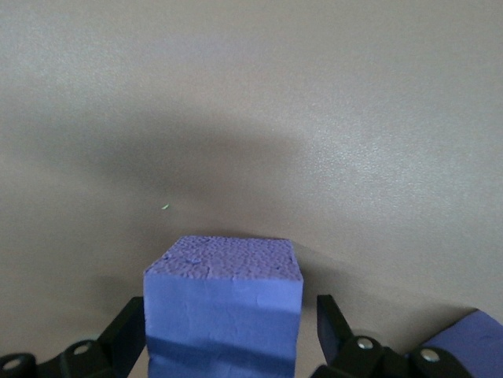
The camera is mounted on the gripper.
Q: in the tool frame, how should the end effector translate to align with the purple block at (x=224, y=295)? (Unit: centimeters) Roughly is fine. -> left: 0; up: 3
